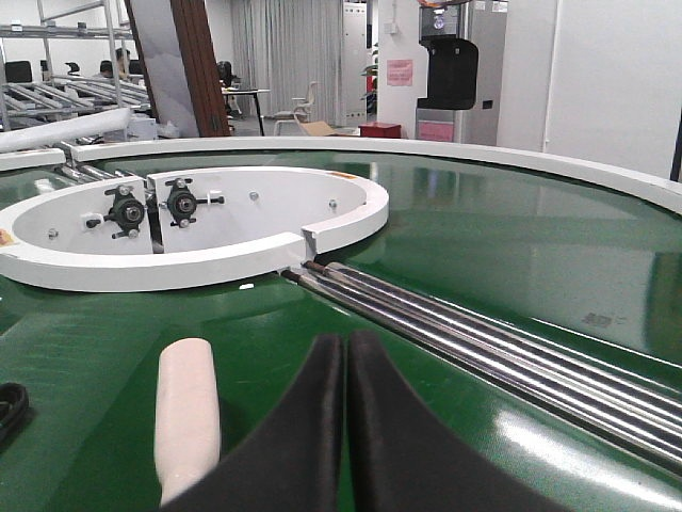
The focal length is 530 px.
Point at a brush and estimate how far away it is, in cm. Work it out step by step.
Pixel: (187, 421)
Endpoints: (155, 421), (220, 421)
Apparent size = 220 - 155 = 65 px
Physical size ≈ 4.1 cm
Distance from the camera = focal length * physical size / apparent size = 530 * 4.1 / 65 = 33.4 cm
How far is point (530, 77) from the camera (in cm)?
361.6
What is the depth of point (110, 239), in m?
1.028
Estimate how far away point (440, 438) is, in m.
0.075
